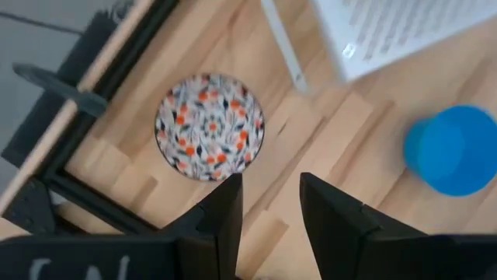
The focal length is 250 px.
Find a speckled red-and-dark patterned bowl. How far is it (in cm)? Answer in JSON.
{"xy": [210, 120], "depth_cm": 32.4}
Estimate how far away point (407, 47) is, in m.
0.210
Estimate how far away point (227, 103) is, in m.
0.317
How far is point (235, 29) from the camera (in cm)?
32.4
